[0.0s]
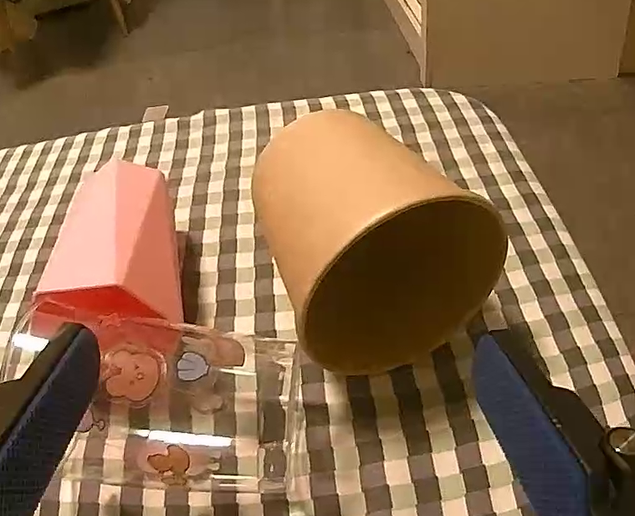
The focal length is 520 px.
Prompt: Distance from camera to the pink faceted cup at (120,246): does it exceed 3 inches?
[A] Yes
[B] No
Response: [A] Yes

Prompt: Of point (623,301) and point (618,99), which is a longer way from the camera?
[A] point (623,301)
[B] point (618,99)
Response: [B] point (618,99)

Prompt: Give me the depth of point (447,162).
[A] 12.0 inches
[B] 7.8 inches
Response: [A] 12.0 inches

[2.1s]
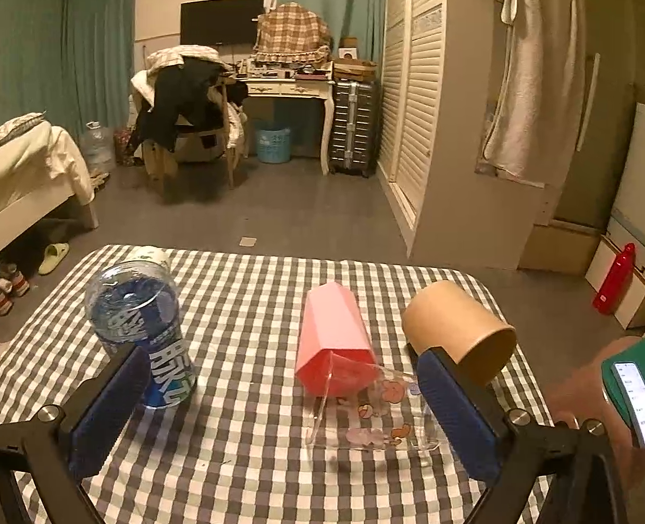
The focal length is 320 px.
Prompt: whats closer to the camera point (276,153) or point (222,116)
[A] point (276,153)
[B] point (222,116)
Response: [B] point (222,116)

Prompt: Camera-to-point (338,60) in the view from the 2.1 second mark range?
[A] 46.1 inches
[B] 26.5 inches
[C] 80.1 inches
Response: [C] 80.1 inches

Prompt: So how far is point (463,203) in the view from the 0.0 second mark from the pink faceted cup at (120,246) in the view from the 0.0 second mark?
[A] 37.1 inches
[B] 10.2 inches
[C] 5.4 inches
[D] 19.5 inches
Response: [C] 5.4 inches

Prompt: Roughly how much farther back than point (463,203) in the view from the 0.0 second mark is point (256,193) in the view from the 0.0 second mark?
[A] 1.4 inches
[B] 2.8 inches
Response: [A] 1.4 inches

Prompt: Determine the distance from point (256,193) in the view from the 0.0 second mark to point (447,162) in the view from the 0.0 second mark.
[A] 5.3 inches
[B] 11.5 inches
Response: [A] 5.3 inches

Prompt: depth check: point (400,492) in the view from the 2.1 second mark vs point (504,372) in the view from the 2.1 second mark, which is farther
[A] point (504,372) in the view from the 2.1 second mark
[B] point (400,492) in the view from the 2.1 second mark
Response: [A] point (504,372) in the view from the 2.1 second mark

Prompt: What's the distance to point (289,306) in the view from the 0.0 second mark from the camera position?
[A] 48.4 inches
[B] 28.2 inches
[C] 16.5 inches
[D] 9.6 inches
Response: [D] 9.6 inches

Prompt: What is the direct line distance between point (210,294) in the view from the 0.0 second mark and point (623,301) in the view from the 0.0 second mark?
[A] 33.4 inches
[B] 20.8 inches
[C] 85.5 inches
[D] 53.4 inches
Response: [A] 33.4 inches

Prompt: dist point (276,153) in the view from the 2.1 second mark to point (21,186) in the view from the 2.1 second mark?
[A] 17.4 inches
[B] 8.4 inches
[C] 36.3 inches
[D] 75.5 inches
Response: [D] 75.5 inches

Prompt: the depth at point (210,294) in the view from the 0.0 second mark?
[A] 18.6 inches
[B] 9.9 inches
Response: [B] 9.9 inches

